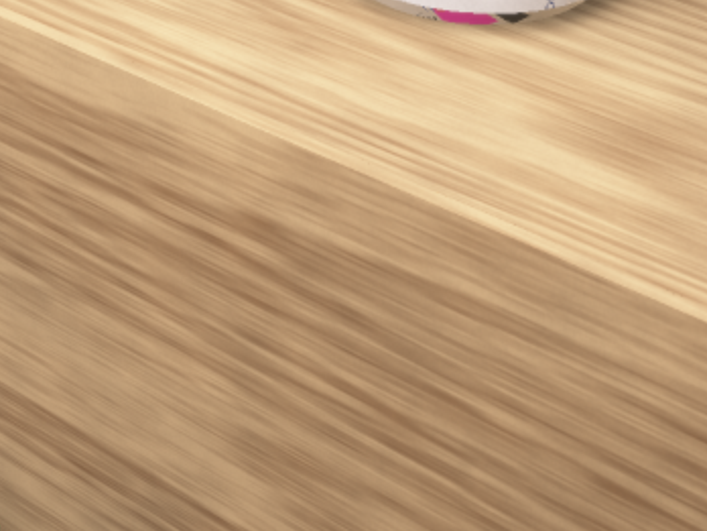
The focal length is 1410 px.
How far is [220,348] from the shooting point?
35.0cm

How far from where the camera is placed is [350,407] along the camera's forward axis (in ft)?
1.083

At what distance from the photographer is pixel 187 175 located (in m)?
0.326

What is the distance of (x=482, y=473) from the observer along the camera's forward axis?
1.027 feet
